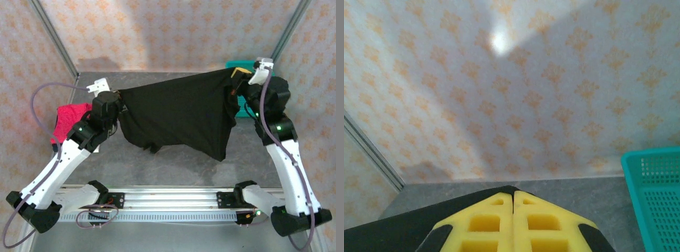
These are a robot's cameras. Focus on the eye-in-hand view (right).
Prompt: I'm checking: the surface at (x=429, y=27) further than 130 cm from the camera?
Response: nope

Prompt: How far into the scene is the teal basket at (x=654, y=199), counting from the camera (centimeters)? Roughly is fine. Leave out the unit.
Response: 51

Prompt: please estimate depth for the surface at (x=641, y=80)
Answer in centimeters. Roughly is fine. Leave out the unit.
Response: 48

